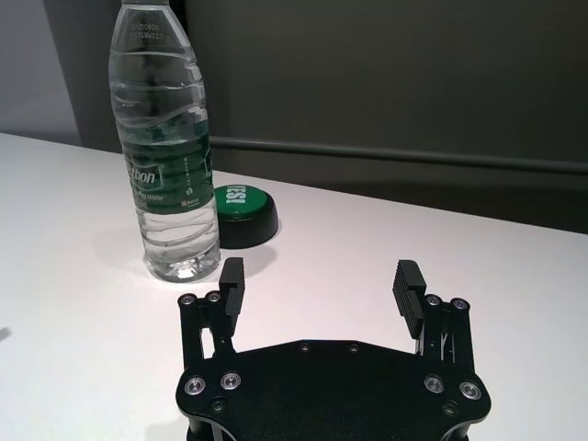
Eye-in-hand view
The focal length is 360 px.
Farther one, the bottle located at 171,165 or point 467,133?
point 467,133

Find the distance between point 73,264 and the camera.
323 millimeters

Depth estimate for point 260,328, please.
264 millimeters

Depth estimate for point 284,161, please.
974 millimeters

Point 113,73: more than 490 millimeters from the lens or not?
no

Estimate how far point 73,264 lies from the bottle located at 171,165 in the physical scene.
154 millimeters

